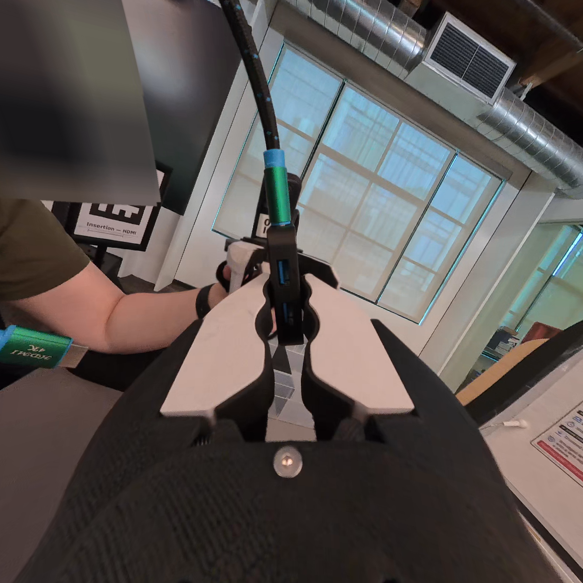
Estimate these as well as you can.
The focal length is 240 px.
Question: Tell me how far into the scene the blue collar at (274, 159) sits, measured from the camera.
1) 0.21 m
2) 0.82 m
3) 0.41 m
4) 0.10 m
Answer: 4

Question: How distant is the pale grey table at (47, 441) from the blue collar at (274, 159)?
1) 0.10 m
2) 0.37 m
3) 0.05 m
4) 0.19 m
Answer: 2

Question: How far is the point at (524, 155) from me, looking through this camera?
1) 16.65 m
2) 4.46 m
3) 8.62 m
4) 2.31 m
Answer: 4

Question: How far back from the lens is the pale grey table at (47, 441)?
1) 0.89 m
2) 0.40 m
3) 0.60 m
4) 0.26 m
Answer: 4

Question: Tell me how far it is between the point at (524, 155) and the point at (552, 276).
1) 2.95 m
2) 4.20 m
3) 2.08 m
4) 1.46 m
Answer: 3

